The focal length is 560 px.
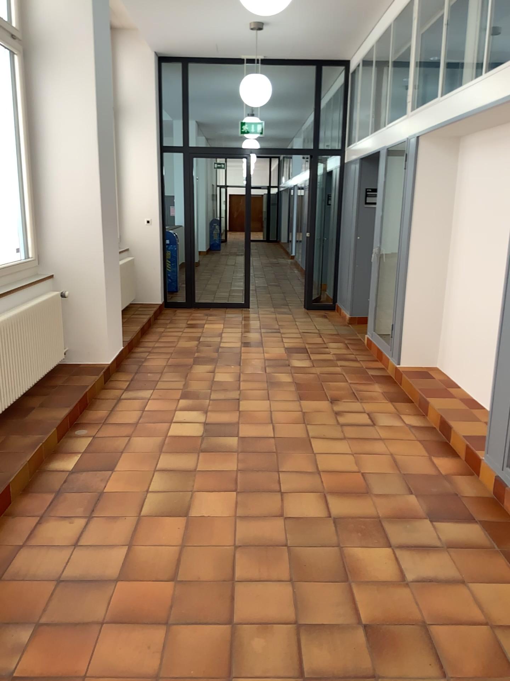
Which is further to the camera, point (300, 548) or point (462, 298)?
point (462, 298)

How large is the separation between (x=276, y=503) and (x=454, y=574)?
957 mm

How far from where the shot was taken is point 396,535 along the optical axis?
109 inches

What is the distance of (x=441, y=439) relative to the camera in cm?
387

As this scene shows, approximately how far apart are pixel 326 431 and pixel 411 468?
28.6 inches

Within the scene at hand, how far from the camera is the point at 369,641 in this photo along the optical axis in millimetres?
2092

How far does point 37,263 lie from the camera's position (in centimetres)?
485

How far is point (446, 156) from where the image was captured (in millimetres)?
4715

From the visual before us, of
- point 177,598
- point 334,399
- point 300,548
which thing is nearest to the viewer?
point 177,598

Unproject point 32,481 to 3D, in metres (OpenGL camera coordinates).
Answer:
(-1.26, -0.84, -3.19)

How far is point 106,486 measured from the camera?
3.16m

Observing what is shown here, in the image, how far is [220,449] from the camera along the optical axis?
12.1ft

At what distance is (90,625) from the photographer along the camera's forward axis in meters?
2.14

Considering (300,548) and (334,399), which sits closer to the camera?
(300,548)

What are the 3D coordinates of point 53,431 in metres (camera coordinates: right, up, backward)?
(-1.33, -0.65, -3.73)

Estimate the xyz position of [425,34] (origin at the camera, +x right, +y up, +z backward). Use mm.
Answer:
(1352, 2355, -4449)

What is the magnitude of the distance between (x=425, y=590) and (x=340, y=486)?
905 millimetres

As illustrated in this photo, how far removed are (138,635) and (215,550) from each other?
1.93 feet

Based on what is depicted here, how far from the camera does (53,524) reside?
110 inches

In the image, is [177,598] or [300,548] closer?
[177,598]

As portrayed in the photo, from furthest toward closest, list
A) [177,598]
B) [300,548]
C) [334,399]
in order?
[334,399]
[300,548]
[177,598]

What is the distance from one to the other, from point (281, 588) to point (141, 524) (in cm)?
82

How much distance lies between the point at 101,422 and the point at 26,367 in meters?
0.67
